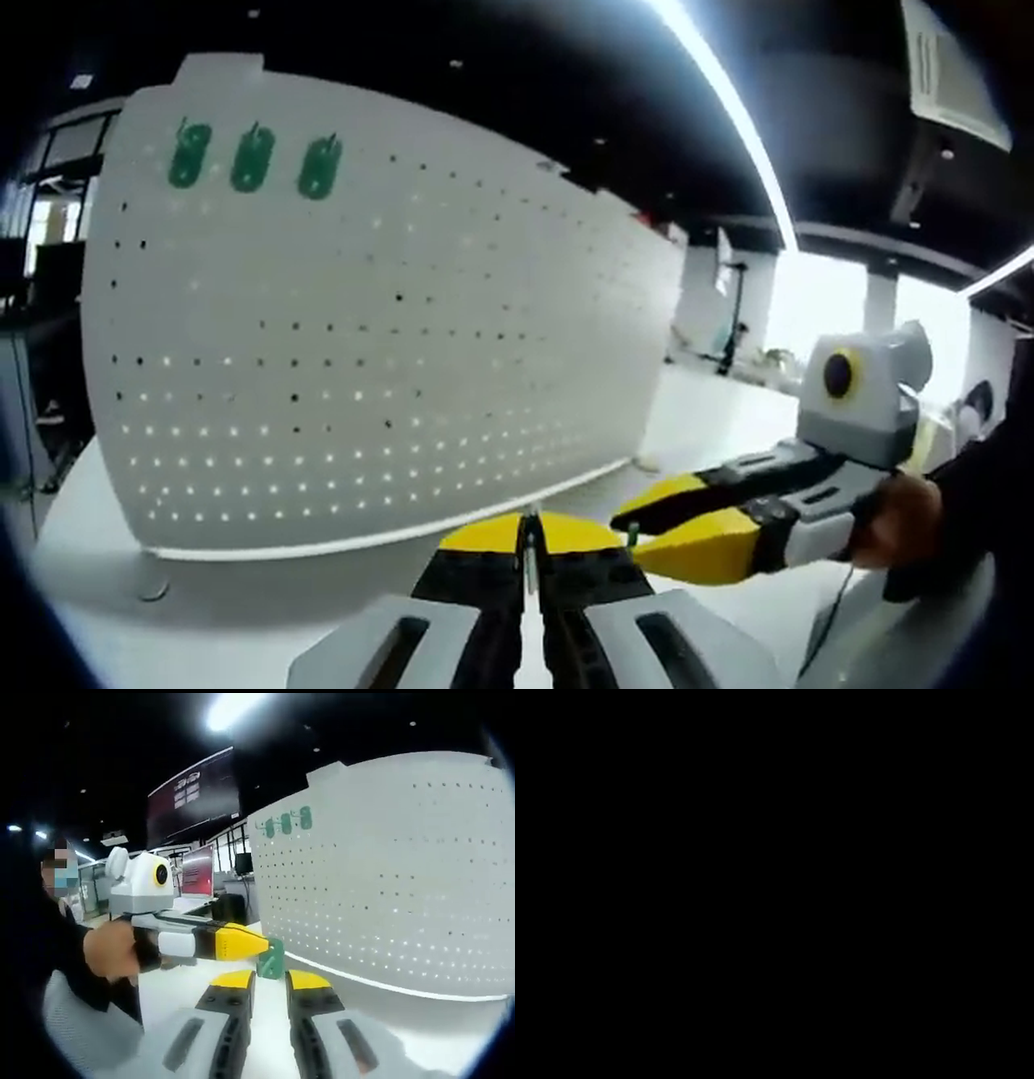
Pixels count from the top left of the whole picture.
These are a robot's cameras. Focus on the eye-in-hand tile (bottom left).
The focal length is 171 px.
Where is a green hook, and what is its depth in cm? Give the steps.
Location: (271, 959)
Endpoints: (257, 959), (284, 959)
Apparent span = 284 - 257 = 27 px
Actual span ~ 2.4 cm
Depth = focal length * actual span / apparent span = 171 * 2.4 / 27 = 15.2 cm
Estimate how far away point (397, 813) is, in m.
0.170
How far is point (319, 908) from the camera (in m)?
0.316
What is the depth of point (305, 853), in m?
0.316
